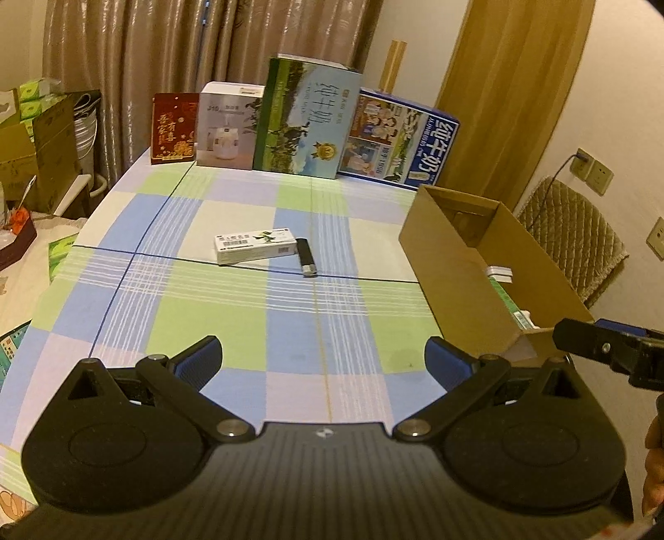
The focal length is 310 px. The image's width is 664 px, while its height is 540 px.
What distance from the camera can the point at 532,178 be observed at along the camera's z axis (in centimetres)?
94.0

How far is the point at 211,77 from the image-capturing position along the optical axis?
49.14 inches

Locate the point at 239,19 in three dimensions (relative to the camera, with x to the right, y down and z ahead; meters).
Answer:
(-0.398, -1.149, 1.091)

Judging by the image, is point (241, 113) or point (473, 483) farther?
point (241, 113)

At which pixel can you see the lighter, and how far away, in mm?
[306, 258], 499 mm

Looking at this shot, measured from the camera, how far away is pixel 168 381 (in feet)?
0.247

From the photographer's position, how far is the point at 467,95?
72.6 cm

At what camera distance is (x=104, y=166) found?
1.368m

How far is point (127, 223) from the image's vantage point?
468mm

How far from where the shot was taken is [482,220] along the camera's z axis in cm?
60.1

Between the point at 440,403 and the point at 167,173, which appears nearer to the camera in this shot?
the point at 440,403

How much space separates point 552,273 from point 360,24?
4.612 feet

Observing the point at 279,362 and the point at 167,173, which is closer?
the point at 279,362

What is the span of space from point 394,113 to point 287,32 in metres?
0.935

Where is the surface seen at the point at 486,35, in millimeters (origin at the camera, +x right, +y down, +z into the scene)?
(448, -632, 597)

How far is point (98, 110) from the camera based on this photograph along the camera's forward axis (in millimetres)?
1132

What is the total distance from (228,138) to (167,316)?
436mm

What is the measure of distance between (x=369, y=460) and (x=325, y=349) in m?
0.342

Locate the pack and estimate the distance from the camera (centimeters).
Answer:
(255, 248), 46.1 centimeters
